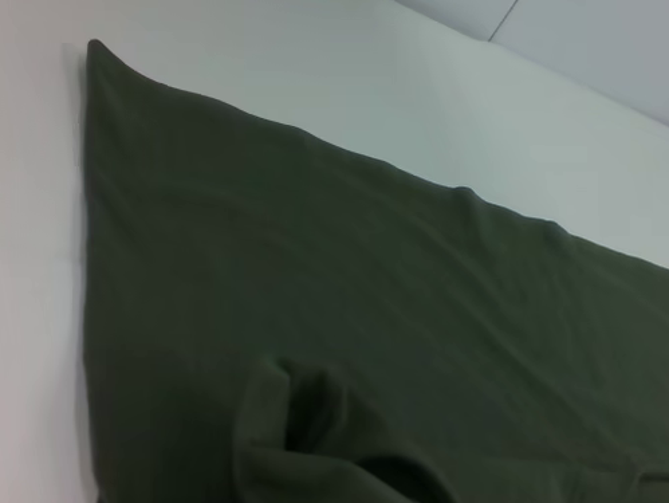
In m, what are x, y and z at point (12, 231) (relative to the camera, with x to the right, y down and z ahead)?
(-0.126, -0.008, 0.321)

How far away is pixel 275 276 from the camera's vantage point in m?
0.39

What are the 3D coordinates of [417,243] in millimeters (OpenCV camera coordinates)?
(49, -5, 483)

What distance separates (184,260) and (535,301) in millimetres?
241

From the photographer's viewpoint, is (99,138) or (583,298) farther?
(583,298)

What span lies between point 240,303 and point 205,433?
79mm

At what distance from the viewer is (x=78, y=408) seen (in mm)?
274

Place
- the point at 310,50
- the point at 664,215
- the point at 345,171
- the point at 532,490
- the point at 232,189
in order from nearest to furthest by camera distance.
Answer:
the point at 532,490, the point at 232,189, the point at 345,171, the point at 310,50, the point at 664,215

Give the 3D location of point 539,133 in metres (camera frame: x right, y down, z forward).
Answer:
(0.195, -0.113, 0.782)

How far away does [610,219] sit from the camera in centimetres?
70.0

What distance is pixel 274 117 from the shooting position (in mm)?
516

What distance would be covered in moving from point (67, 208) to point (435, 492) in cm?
19.2

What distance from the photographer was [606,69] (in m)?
1.01

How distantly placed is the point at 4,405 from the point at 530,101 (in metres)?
0.69

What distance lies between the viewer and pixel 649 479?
41.8 cm

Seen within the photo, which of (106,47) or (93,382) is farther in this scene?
(106,47)

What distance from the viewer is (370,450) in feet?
1.06

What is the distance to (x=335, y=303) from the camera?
15.51 inches

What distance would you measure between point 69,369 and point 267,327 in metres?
0.09

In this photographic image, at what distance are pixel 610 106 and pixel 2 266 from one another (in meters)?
0.87

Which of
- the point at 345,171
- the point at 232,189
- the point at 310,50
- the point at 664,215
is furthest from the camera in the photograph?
the point at 664,215

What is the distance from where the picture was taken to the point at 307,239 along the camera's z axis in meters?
0.43

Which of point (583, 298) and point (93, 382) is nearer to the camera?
point (93, 382)
